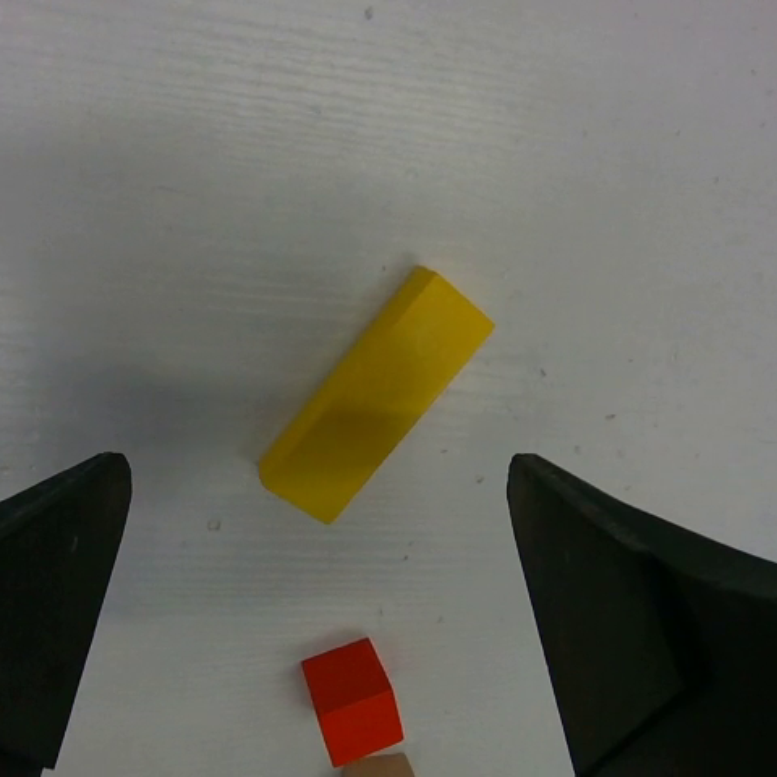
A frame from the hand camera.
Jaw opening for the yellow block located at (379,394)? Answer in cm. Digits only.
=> 2.8
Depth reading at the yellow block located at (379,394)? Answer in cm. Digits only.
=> 17.3
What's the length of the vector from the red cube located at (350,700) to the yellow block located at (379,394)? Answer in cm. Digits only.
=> 9.8
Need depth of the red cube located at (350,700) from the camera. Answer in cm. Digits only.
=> 19.6
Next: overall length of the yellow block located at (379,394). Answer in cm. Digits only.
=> 7.5
